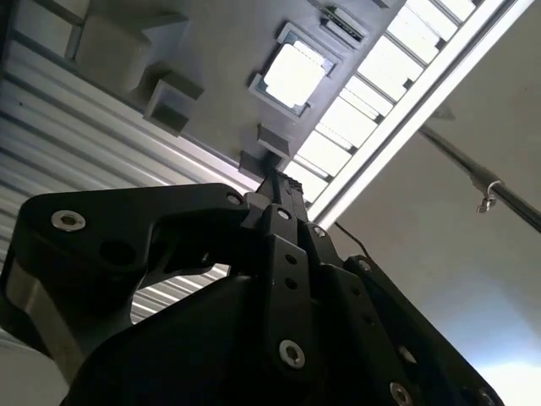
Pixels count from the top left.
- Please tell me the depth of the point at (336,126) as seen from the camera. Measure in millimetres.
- 333 millimetres
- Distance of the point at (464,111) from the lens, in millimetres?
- 1160 millimetres
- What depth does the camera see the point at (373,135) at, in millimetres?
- 338 millimetres
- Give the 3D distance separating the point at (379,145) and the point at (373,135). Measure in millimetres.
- 17 millimetres
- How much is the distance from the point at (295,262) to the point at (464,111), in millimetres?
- 1307 millimetres
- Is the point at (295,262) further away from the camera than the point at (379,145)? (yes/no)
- no
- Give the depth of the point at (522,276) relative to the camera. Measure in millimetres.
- 1617 millimetres
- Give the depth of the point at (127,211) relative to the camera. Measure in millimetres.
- 81 millimetres
